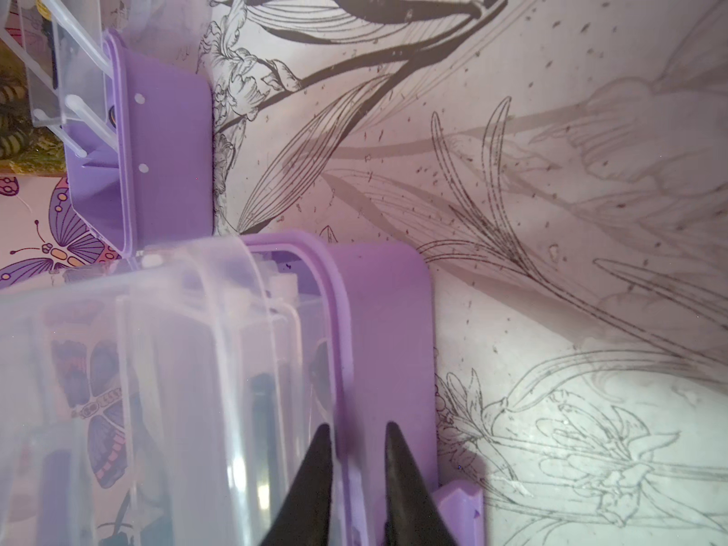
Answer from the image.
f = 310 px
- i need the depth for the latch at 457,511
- 5.5 inches
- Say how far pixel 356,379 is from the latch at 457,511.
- 3.6 inches
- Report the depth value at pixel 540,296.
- 4.8 inches
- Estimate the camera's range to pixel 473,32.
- 4.9 inches
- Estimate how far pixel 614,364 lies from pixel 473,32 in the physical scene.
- 5.1 inches
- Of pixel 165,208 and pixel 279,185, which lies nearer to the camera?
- pixel 279,185
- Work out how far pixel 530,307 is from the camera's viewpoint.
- 4.9 inches
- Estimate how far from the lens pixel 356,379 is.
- 3.8 inches
